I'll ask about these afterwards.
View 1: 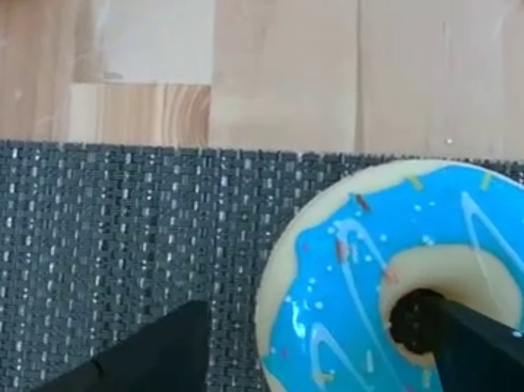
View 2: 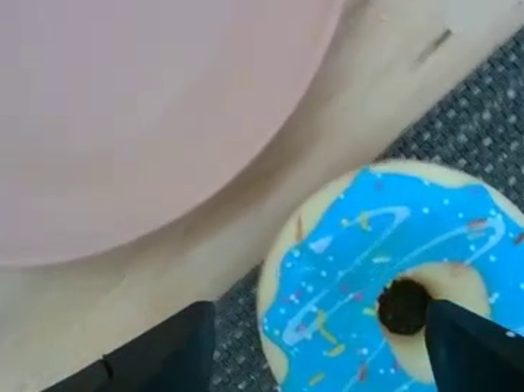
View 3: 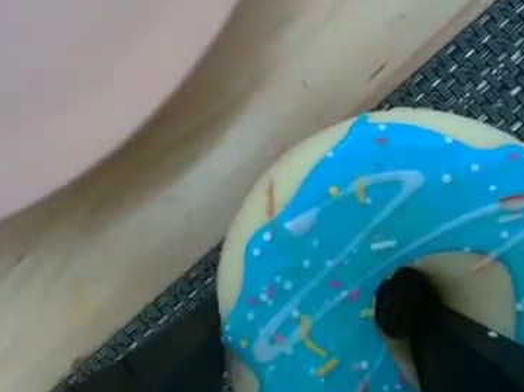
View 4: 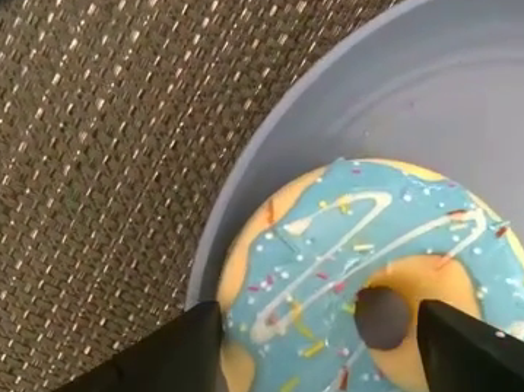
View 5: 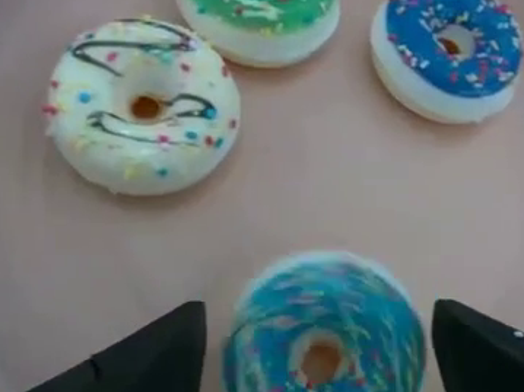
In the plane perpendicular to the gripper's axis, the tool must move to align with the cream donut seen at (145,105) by 0.04 m to the left and 0.05 m up.
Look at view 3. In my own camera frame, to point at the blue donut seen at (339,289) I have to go up.
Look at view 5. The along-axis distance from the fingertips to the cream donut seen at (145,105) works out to 0.03 m.
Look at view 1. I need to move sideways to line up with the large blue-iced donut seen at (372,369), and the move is 0.01 m to the right.
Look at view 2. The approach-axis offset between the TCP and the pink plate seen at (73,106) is 0.06 m.
